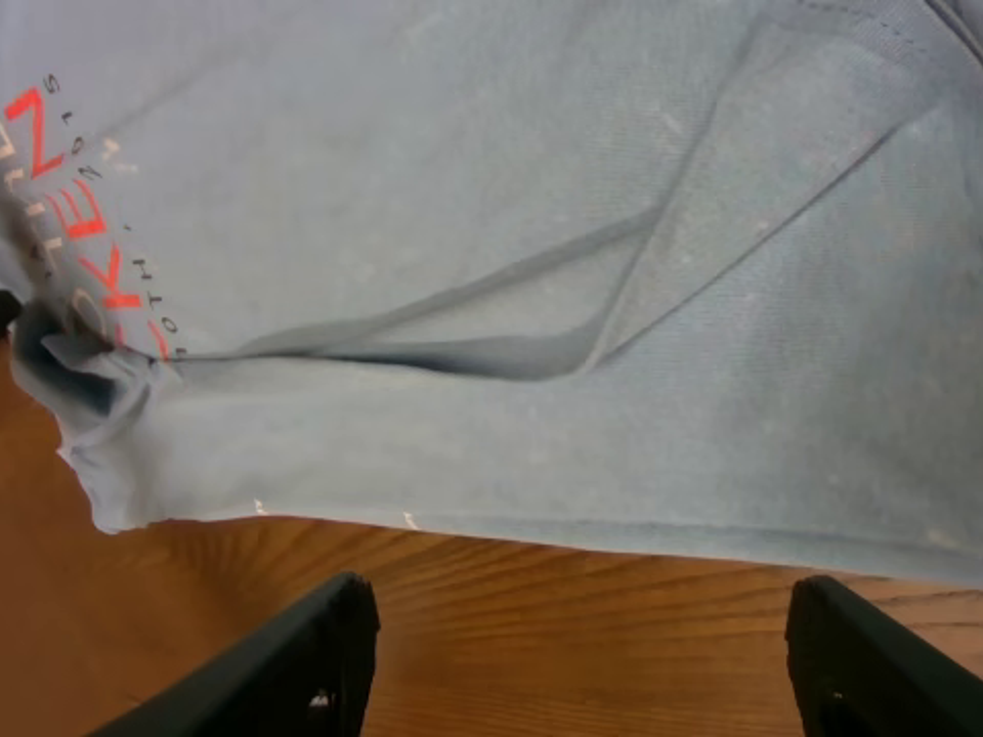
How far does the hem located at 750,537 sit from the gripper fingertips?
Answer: 14 cm
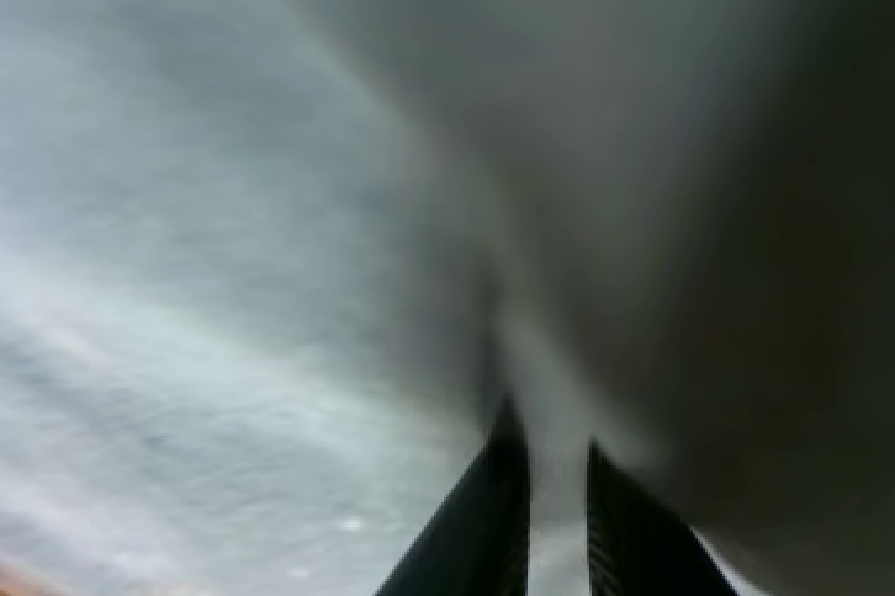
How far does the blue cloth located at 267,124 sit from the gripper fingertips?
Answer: 5 cm
